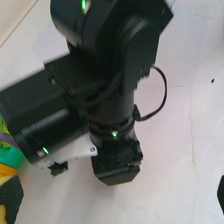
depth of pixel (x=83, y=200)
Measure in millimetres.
351 millimetres
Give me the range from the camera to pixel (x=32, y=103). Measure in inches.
5.7 inches
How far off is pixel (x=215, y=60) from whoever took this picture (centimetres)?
44.5 centimetres
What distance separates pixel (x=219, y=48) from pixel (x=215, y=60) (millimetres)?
42 millimetres
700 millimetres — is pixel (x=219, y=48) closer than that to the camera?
yes
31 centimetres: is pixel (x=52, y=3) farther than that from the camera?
no
